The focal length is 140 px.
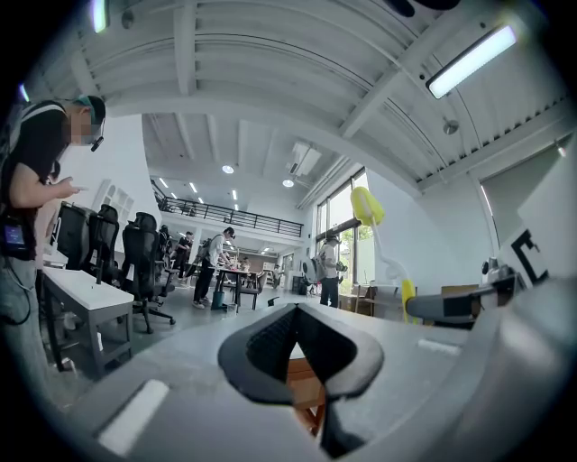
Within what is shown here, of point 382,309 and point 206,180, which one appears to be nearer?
point 382,309

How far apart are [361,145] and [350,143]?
183 millimetres

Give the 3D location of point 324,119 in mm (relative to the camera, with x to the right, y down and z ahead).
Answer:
(366, -1329, 1262)

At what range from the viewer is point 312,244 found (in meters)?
6.135

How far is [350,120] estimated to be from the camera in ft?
3.856

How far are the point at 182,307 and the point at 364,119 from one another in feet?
11.563

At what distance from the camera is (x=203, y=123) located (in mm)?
4007

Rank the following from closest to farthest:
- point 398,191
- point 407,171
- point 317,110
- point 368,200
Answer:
point 368,200, point 317,110, point 407,171, point 398,191

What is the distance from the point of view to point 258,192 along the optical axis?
6.875 m

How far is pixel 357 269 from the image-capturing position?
142.14 inches

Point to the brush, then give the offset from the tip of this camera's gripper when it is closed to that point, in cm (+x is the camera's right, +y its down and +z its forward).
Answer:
(367, 207), offset (13.0, -10.5, 11.8)

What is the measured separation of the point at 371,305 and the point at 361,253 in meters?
1.572

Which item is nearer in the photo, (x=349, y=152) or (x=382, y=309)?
(x=349, y=152)

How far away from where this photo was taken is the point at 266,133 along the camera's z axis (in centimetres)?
453.2

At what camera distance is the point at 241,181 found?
662.7cm

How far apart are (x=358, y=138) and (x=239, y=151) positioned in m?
5.718

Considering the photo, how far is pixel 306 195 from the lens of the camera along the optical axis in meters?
6.305

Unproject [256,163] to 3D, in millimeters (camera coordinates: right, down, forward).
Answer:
(-1768, -3531, 6153)
